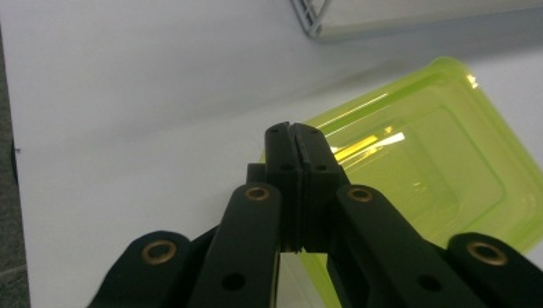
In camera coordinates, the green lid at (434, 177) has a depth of 212mm.
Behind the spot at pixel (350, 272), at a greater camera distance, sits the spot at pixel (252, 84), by 132mm.
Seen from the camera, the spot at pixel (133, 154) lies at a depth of 169mm.
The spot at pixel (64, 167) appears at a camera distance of 159mm.
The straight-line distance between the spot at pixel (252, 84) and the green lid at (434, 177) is 144mm.
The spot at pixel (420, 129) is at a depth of 223mm.
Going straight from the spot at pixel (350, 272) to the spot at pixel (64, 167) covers 160mm.
